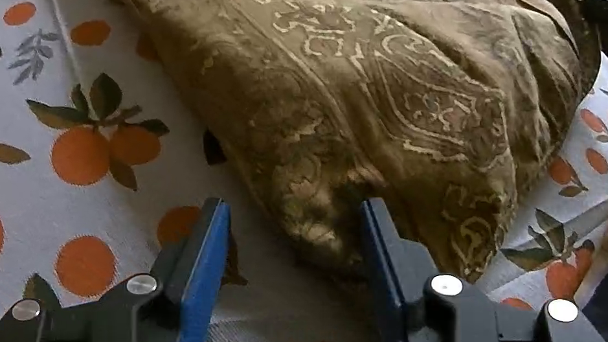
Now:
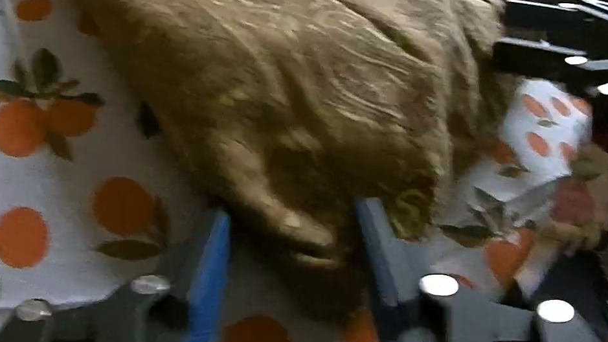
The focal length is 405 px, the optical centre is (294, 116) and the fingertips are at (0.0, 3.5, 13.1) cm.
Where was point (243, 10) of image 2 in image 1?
[306, 37]
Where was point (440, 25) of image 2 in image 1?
[503, 45]
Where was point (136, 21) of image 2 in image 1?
[198, 50]
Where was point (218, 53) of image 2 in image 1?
[284, 85]
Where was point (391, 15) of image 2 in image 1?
[454, 36]
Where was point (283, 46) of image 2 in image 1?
[348, 76]
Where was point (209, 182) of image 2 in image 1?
[276, 218]
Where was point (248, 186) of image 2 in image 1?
[314, 222]
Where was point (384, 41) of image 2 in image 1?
[449, 65]
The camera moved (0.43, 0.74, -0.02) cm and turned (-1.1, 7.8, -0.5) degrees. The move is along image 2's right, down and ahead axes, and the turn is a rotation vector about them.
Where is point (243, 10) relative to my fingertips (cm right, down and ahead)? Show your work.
In image 1: (306, 37)
Lens distortion: too large to triangulate
Depth: about 13.9 cm
Right of the camera = (x - centre x) * depth / focal length = (243 - 294) * 13.9 / 405 = -1.8 cm
Down from the camera = (y - centre y) * depth / focal length = (10 - 116) * 13.9 / 405 = -3.6 cm
From the fingertips = (right, down, depth) - fingertips = (-1.8, -3.6, 13.9) - (0.0, 3.5, 13.1) = (-1.8, -7.1, 0.8) cm
Would closing now pinch that exact spot? no
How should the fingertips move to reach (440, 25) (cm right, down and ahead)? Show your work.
In image 1: (503, 45)
Lens distortion: large, but it has little effect on this depth
With the camera's turn undone = (503, 45) rotated by (1.1, -7.8, 0.5) degrees = (439, 43)
Disparity in y = 43 - 25 = 18 px
Pixels from centre = 43 - 116 = -73 px
Depth = (focal length * move down - pixels from centre * move ahead) / disparity = (405 * 0.74 - (-73) * (-0.02)) / 18 = (299.7 - 1.46) / 18 = 298.24 / 18 = 16.6 cm
Right of the camera: about 6.4 cm
Down from the camera: about -4.0 cm
From the fingertips = (right, down, depth) - fingertips = (6.4, -4.0, 16.6) - (0.0, 3.5, 13.1) = (6.4, -7.5, 3.5) cm
Would closing now pinch that exact spot? no
